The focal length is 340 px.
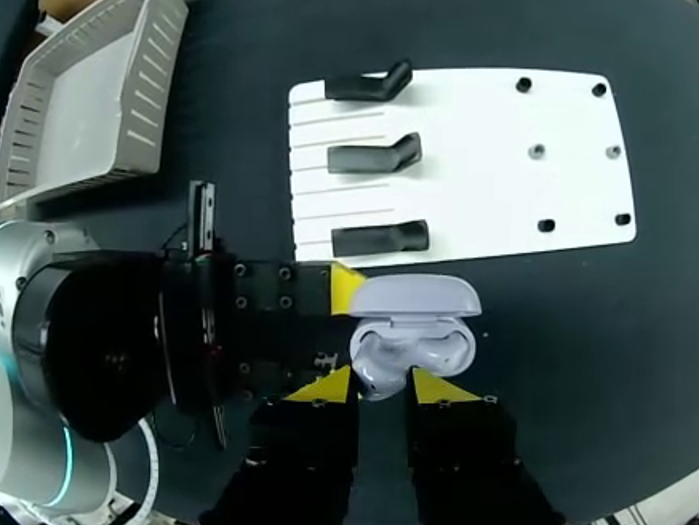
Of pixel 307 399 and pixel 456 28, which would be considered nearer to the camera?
pixel 307 399

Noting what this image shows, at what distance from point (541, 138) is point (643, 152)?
12.3 cm

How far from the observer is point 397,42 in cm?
25.4

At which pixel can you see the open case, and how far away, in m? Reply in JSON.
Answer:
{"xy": [411, 344], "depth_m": 0.125}

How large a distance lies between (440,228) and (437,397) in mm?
180

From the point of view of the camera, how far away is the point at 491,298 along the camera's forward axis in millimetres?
254

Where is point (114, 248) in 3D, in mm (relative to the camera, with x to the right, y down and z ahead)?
(-268, -11, 316)

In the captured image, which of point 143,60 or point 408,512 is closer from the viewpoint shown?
point 143,60

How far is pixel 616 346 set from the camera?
0.771 feet

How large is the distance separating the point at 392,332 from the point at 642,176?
293mm

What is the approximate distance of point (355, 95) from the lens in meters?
0.237

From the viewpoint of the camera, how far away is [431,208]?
25.1 cm

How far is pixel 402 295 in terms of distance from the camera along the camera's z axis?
0.392 ft

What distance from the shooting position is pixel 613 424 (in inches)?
9.37

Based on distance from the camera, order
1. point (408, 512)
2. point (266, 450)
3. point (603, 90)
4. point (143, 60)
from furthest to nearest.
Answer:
1. point (408, 512)
2. point (143, 60)
3. point (603, 90)
4. point (266, 450)

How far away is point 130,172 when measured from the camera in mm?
260

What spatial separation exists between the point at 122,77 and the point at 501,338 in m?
0.397

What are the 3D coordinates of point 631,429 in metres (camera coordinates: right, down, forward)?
(0.293, 0.189, 0.234)
